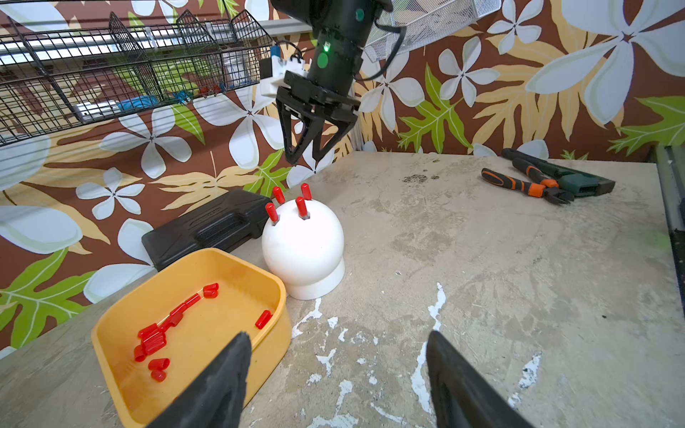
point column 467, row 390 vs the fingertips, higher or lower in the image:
Lower
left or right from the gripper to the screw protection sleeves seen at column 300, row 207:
Left
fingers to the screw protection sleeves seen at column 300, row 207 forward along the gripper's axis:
8.2 inches
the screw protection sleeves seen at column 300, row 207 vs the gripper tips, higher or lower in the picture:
Higher
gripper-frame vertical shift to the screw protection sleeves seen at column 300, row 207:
1.8 inches down
